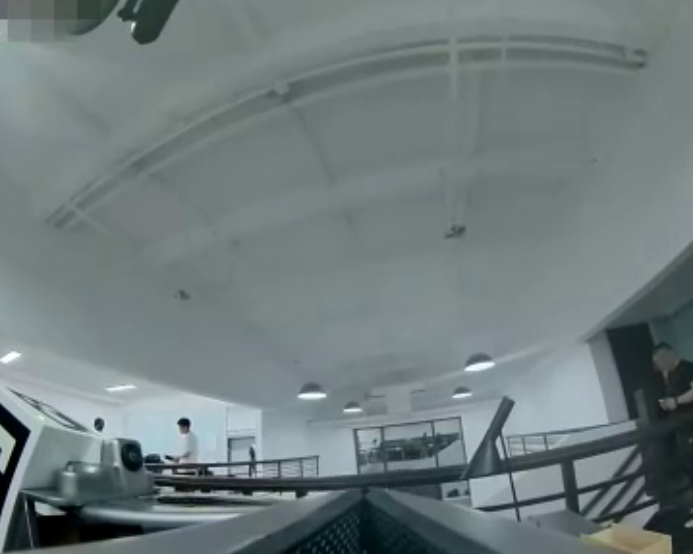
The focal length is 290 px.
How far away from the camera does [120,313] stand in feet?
10.640

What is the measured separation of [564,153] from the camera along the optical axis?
2.518 meters

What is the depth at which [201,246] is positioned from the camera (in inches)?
132.66

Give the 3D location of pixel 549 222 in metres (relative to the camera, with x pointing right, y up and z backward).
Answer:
(2.545, 0.809, -3.320)

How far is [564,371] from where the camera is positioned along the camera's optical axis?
12.055 ft

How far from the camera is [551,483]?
181.2 cm

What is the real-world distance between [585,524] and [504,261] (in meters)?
3.759

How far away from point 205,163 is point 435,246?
8.793ft

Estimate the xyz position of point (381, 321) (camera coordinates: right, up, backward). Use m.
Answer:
(0.576, -0.725, -4.782)

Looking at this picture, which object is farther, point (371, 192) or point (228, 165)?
point (371, 192)

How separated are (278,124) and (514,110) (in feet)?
6.407

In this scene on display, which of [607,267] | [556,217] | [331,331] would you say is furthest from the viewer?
[331,331]

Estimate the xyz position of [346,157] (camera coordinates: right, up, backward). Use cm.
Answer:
(-0.8, 110.0, -270.1)

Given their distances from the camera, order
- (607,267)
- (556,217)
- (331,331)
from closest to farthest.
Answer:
(607,267) < (556,217) < (331,331)

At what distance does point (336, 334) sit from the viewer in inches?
197.64

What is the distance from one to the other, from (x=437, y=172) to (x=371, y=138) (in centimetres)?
75.2

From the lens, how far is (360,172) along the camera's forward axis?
2845 mm

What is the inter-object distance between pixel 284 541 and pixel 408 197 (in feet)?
10.645

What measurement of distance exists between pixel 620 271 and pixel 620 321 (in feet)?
5.027

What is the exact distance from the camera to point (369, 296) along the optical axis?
4283 millimetres

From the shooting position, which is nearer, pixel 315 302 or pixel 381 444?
pixel 315 302

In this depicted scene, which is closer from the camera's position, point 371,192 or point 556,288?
point 371,192

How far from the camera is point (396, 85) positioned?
214.4 centimetres
